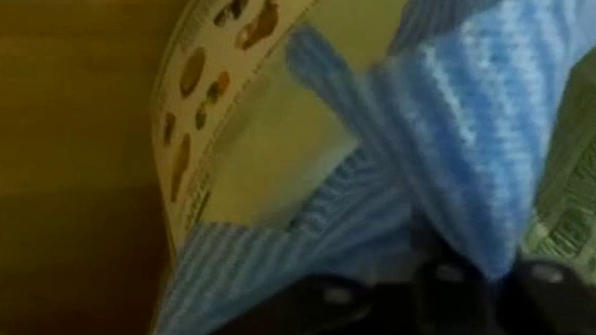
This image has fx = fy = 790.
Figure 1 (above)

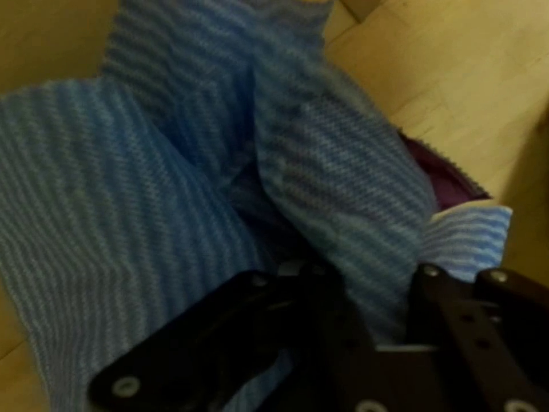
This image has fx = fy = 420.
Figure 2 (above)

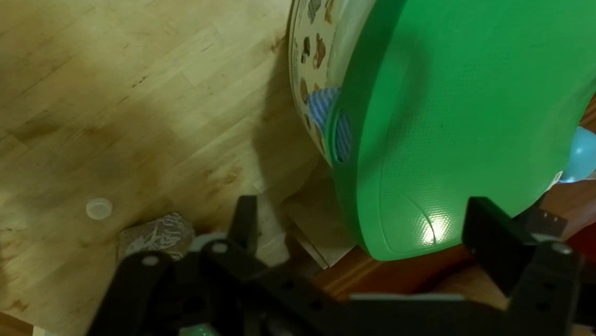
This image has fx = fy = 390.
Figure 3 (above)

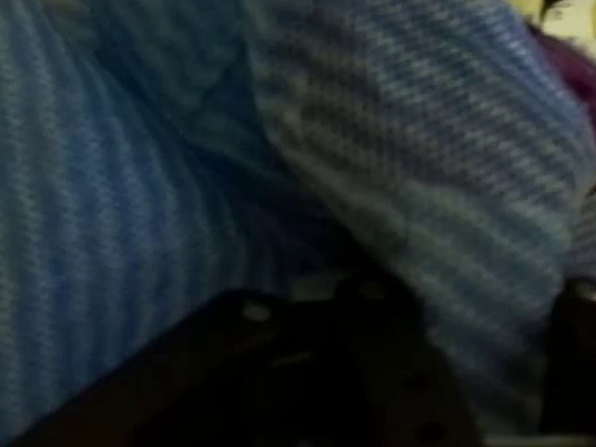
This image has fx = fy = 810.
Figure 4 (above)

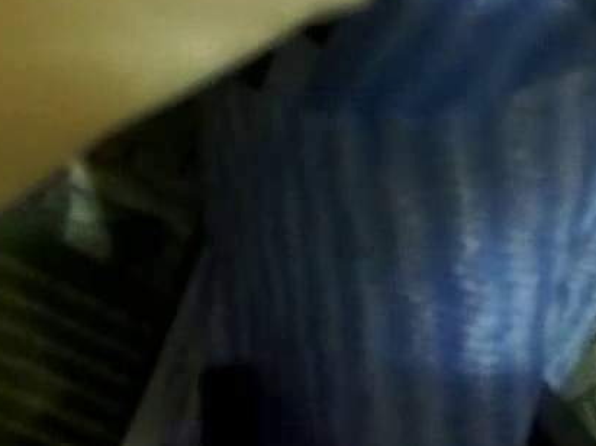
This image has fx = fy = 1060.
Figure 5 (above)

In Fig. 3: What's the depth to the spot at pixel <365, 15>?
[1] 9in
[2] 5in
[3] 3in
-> [1]
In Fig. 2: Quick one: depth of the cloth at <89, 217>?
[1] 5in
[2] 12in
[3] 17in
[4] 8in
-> [1]
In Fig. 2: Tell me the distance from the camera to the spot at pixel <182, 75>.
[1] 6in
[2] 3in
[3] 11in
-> [1]
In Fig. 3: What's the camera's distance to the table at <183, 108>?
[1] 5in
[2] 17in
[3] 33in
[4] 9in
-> [2]
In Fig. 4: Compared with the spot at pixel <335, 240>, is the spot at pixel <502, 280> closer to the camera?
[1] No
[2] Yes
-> [2]
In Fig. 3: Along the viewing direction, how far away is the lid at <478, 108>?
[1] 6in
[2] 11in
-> [2]
